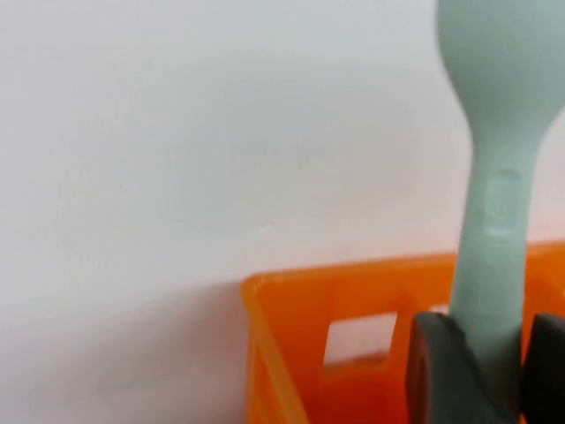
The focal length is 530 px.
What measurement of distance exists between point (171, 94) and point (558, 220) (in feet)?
0.87

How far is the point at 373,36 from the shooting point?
264mm

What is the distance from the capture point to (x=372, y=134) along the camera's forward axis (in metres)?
0.29

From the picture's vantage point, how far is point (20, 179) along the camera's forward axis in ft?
0.80

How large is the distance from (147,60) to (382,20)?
0.11 m

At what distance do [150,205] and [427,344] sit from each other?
0.20 meters

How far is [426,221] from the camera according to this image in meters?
0.33

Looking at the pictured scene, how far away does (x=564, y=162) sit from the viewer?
1.093ft

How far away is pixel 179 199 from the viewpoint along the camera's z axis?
0.889ft

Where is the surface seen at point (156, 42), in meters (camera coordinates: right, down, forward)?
(-0.054, -0.077, 0.235)

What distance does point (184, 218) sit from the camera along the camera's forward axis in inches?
10.90

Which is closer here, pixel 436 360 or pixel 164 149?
pixel 436 360

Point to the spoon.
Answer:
[494, 177]

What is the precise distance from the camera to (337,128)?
0.917 feet

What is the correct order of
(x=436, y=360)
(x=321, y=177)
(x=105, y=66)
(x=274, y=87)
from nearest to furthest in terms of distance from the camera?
(x=436, y=360) → (x=105, y=66) → (x=274, y=87) → (x=321, y=177)

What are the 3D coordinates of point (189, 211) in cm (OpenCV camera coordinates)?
(-4.7, -0.4, 27.6)

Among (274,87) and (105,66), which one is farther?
(274,87)

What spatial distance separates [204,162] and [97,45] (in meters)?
0.07
